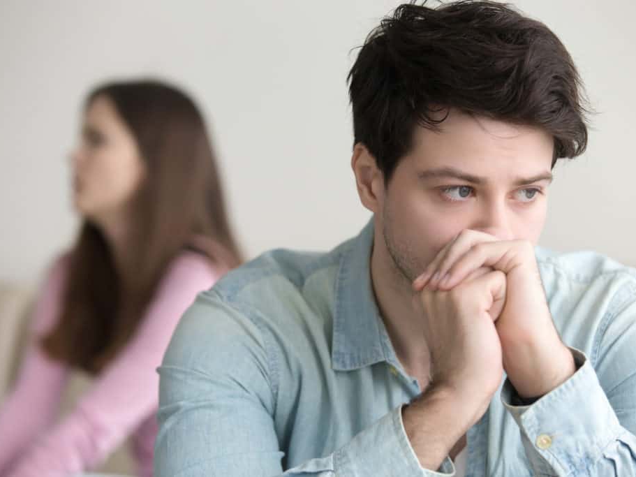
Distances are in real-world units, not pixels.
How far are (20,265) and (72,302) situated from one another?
163 cm

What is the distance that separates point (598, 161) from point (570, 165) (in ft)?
0.33

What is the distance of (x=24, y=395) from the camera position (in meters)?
4.32

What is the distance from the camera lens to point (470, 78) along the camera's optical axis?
87.2 inches

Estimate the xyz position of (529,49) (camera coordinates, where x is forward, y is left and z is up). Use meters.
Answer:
(2.23, -0.27, 0.24)

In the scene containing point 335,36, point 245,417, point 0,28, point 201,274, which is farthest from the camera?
point 0,28

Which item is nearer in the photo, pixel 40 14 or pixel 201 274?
pixel 201 274

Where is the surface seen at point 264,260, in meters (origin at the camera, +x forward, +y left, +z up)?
(2.64, 0.08, -0.03)

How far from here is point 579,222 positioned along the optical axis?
15.0ft

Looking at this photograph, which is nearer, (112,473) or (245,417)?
(245,417)

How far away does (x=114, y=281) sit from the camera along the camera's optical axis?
14.9ft

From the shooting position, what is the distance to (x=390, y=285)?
2.53 meters

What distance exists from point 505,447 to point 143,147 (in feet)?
7.27

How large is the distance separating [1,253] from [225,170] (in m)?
1.13

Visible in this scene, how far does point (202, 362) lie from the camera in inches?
90.4

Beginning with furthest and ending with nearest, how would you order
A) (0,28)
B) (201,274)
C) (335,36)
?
(0,28) > (335,36) > (201,274)

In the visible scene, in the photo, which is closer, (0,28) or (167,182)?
(167,182)

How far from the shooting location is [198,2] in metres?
5.42

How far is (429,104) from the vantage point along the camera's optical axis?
229 cm

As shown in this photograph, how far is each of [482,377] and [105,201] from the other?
255 cm

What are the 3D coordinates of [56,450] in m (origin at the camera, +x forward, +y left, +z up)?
(3.65, 0.54, -0.44)

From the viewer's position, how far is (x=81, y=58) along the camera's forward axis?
5.77m

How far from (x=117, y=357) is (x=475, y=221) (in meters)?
2.03
